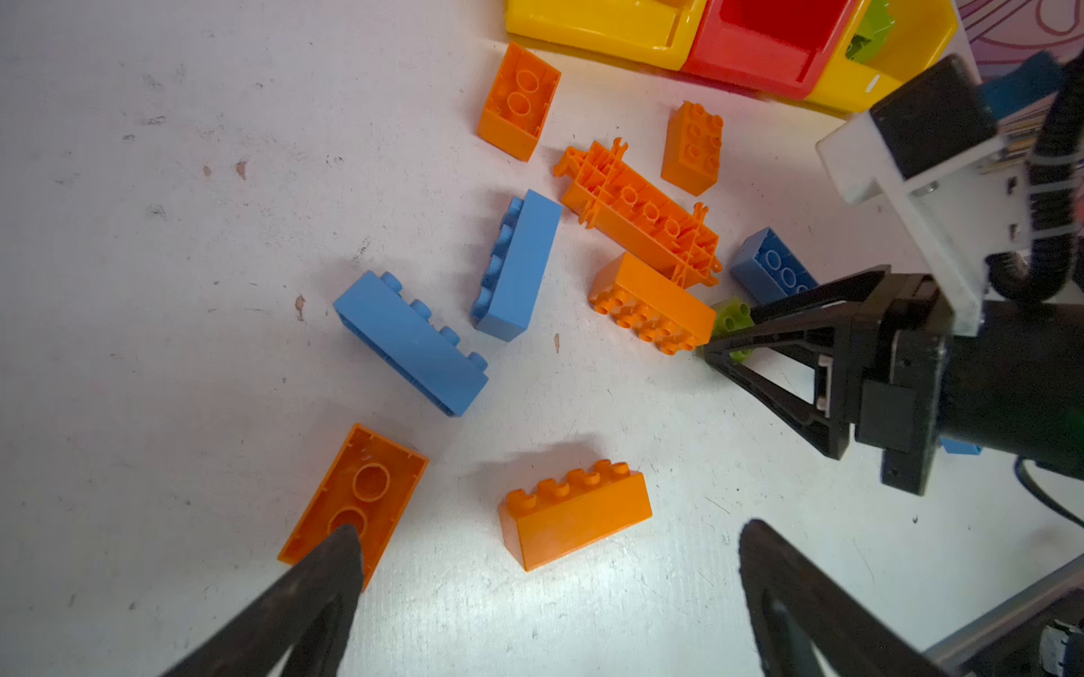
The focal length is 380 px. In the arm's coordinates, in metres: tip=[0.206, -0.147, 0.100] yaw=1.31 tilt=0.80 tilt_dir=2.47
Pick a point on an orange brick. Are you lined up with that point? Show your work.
Orange brick: at (555, 520)
Spot straight below the gripper: (467, 497)
Error right in the image ≈ 0.032 m
Error up in the image ≈ -0.006 m
Image right, in the arm's axes = (cos(yaw), sin(yaw)) = (cos(1.31), sin(1.31)) = (0.258, 0.966)
Image up, in the arm's axes = (-sin(yaw), cos(yaw)) = (-0.966, 0.258)
Move = error right × image right + error up × image up = 0.032 × (0.258, 0.966) + (-0.006) × (-0.966, 0.258) = (0.014, 0.029) m
Goal = tip + move = (0.206, -0.147) + (0.014, 0.029) = (0.220, -0.118) m
Length of the move = √(0.014² + 0.029²) = 0.032 m
Lined up (within 0.02 m)? 0.032 ≥ 0.02, so no
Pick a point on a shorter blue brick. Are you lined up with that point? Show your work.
Shorter blue brick: at (393, 328)
Spot straight below the gripper: (467, 497)
Error right in the image ≈ -0.038 m
Error up in the image ≈ 0.065 m
Image right, in the arm's axes = (cos(yaw), sin(yaw)) = (cos(1.31), sin(1.31)) = (0.258, 0.966)
Image up, in the arm's axes = (-sin(yaw), cos(yaw)) = (-0.966, 0.258)
Move = error right × image right + error up × image up = -0.038 × (0.258, 0.966) + 0.065 × (-0.966, 0.258) = (-0.073, -0.020) m
Goal = tip + move = (0.206, -0.147) + (-0.073, -0.020) = (0.133, -0.167) m
Length of the move = √((-0.073)² + (-0.020)²) = 0.076 m
Lined up (within 0.02 m)? 0.076 ≥ 0.02, so no
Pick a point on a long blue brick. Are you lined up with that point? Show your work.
Long blue brick: at (769, 271)
Spot straight below the gripper: (467, 497)
Error right in the image ≈ 0.195 m
Error up in the image ≈ 0.125 m
Image right, in the arm's axes = (cos(yaw), sin(yaw)) = (cos(1.31), sin(1.31)) = (0.258, 0.966)
Image up, in the arm's axes = (-sin(yaw), cos(yaw)) = (-0.966, 0.258)
Move = error right × image right + error up × image up = 0.195 × (0.258, 0.966) + 0.125 × (-0.966, 0.258) = (-0.070, 0.221) m
Goal = tip + move = (0.206, -0.147) + (-0.070, 0.221) = (0.136, 0.074) m
Length of the move = √((-0.070)² + 0.221²) = 0.232 m
Lined up (within 0.02 m)? 0.232 ≥ 0.02, so no
